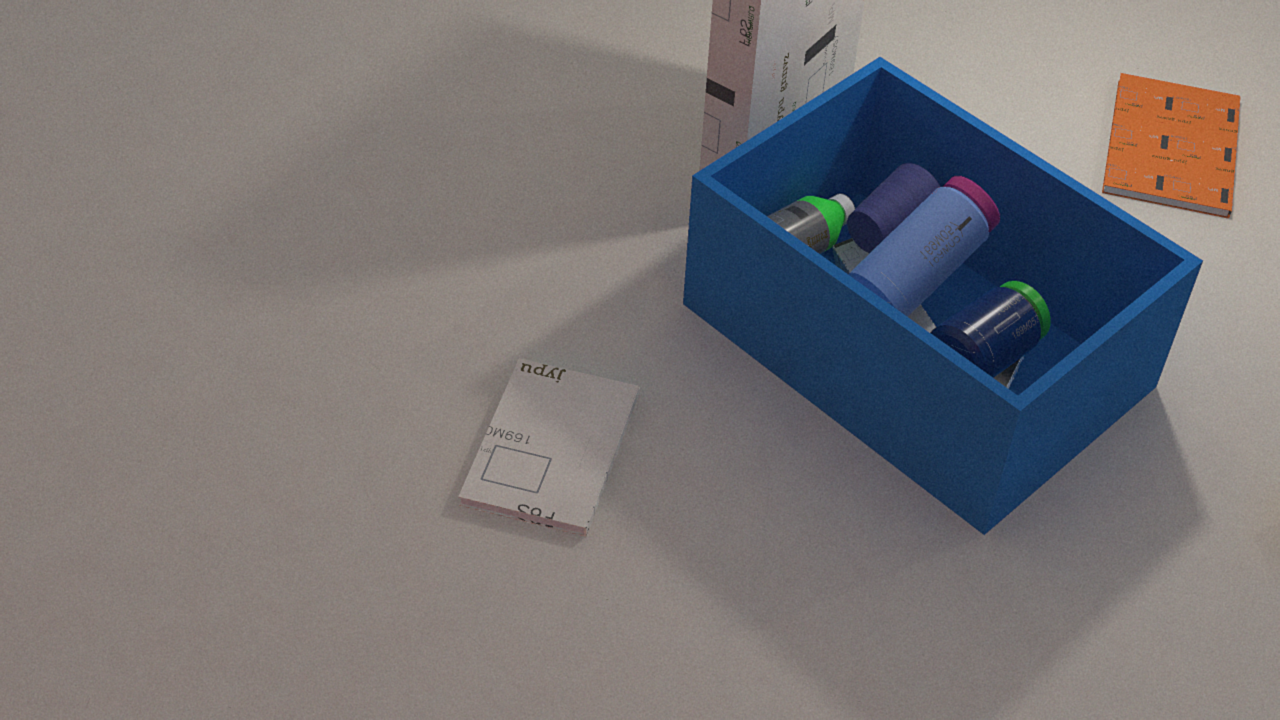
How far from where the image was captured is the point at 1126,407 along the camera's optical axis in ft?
5.590

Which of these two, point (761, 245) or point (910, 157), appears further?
point (910, 157)

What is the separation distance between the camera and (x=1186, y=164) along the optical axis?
1936 mm

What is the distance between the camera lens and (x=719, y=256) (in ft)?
5.573

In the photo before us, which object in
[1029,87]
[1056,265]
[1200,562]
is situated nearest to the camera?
[1200,562]

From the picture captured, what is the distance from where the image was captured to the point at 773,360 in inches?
67.75

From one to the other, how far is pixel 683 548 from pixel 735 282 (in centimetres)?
26.6

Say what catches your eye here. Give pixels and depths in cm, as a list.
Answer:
- cup [890,205]: 173.2 cm

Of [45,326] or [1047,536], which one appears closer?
[1047,536]

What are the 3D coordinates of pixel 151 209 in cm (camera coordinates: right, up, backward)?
(-49.7, 15.3, -185.4)

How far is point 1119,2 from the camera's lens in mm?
2142

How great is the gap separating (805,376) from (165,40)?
0.850 m

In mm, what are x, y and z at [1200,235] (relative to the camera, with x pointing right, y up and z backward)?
(578, 128, -1880)

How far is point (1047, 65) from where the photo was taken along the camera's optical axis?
2058 millimetres

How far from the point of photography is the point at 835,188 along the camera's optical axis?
6.088ft

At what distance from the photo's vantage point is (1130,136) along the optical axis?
196.3 centimetres

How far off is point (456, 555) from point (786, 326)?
1.208 ft

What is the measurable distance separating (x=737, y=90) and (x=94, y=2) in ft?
2.609
